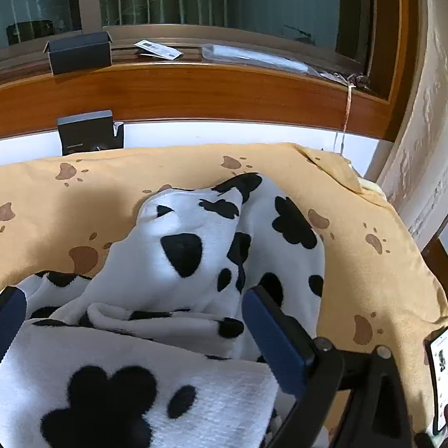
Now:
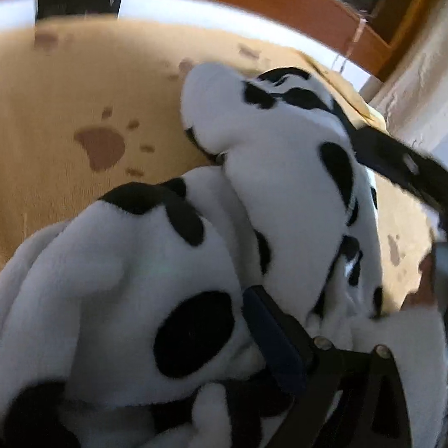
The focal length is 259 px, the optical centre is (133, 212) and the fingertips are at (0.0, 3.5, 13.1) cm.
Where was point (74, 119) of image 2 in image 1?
[71, 239]
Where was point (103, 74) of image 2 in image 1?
[98, 204]
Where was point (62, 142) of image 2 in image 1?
[61, 255]
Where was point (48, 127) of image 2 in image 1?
[54, 243]
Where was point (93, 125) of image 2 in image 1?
[82, 245]
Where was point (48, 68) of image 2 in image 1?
[63, 197]
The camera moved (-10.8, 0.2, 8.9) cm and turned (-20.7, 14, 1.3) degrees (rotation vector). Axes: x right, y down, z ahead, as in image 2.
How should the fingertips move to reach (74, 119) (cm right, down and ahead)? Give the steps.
Match in image 1: (71, 239)
Lens distortion: small
Corrected for the turn = (71, 239) rotated by (20.7, -14, -1.3) degrees = (-6, 144)
Disparity in x = -6 − 74 = -80 px
Pixels from centre = -6 − 133 = -139 px
Depth = (focal length × move right − pixels from centre × move ahead) ÷ disparity = (259 × (-10.8) − (-139) × 8.9) ÷ (-80) = (-2797.2 − (-1237.1)) ÷ (-80) = -1560.1 ÷ (-80) = 19.5 cm
Right of the camera ≈ -4.8 cm
Down from the camera ≈ -7.5 cm
From the fingertips = (right, down, depth) − fingertips = (-4.8, -7.5, 19.5) − (0.0, 3.5, 13.1) = (-4.8, -11.0, 6.4) cm
Between the fingers? no
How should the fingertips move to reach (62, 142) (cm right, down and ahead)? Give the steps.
Match in image 1: (61, 255)
Lens distortion: small
Corrected for the turn = (61, 255) rotated by (20.7, -14, -1.3) degrees = (-15, 162)
Disparity in x = -15 − 62 = -77 px
Pixels from centre = -15 − 133 = -148 px
Depth = (focal length × move right − pixels from centre × move ahead) ÷ disparity = (259 × (-10.8) − (-148) × 8.9) ÷ (-77) = (-2797.2 − (-1317.2)) ÷ (-77) = -1480 ÷ (-77) = 19.2 cm
Right of the camera ≈ -5.6 cm
Down from the camera ≈ -5.5 cm
From the fingertips = (right, down, depth) − fingertips = (-5.6, -5.5, 19.2) − (0.0, 3.5, 13.1) = (-5.6, -9.0, 6.1) cm
Between the fingers? no
